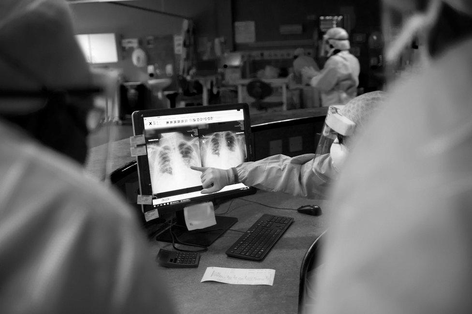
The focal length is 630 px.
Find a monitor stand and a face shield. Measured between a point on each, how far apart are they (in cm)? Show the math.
Monitor stand: pixel (198, 233), depth ≈ 206.1 cm
Face shield: pixel (335, 136), depth ≈ 192.2 cm
Gap in the image plane ≈ 53.4 cm
Depth gap = 206.1 - 192.2 = 13.9 cm
Distance = √(gap in the image plane² + depth gap²) = √(53.4² + 13.9²) = 55.2 cm
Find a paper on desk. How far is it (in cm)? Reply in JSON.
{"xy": [239, 276], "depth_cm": 177.9}
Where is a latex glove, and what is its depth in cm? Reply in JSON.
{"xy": [214, 178], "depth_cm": 201.9}
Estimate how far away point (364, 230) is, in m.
0.952
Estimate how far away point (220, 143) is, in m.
2.116
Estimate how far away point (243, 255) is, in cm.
187.6
